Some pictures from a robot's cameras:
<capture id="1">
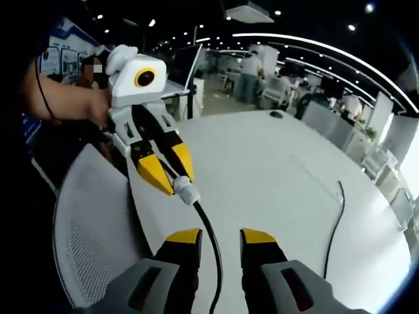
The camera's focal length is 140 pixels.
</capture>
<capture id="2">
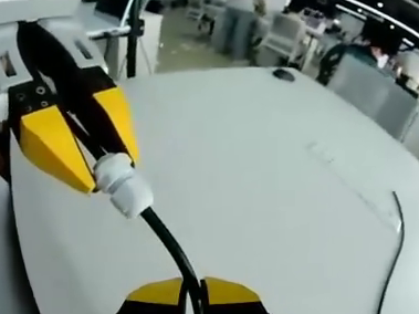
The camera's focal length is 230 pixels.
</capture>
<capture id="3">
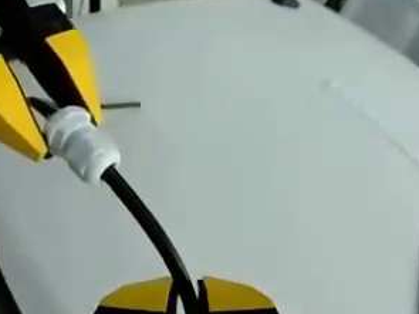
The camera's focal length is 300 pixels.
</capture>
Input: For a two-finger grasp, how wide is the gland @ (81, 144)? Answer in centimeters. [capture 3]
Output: About 1.9 centimetres.
